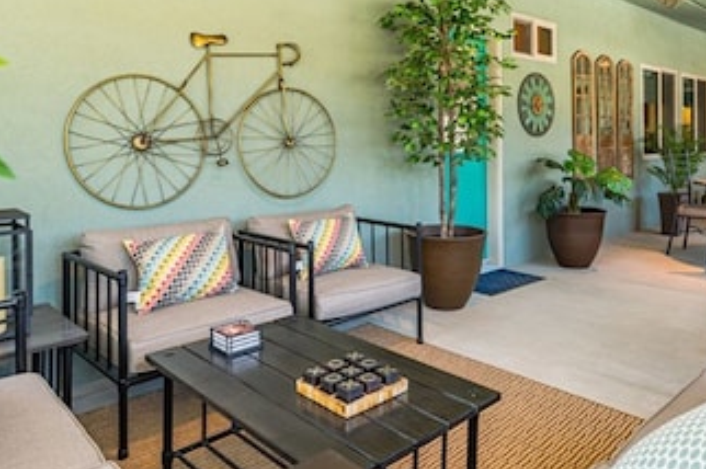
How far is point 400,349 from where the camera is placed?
3.62 metres

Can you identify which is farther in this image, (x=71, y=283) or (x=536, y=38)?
(x=536, y=38)

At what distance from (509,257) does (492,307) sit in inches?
50.2

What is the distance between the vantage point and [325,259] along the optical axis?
11.7ft

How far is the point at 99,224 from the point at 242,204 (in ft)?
2.59

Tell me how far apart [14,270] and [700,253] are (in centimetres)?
597

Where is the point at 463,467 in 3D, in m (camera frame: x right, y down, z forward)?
(0.43, 0.87, 2.46)

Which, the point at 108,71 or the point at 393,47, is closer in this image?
the point at 108,71

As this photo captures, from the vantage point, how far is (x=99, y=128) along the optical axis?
313 centimetres

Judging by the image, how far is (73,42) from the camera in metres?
2.97

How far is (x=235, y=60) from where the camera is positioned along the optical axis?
3.52 meters

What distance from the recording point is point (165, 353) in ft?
7.86

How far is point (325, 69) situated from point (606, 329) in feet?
8.04

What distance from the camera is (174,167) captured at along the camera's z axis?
3.44 metres

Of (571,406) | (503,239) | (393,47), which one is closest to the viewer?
(571,406)

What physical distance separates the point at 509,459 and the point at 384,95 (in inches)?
104

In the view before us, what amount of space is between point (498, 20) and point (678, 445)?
4763 mm

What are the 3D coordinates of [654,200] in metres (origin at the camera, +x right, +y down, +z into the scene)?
(3.94, -0.44, 7.68)

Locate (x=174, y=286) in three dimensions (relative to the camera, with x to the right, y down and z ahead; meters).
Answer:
(-0.81, 0.22, 3.02)

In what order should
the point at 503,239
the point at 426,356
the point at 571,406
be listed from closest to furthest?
the point at 571,406 → the point at 426,356 → the point at 503,239

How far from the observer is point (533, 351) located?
140 inches

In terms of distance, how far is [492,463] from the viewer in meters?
2.46

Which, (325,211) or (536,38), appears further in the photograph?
(536,38)
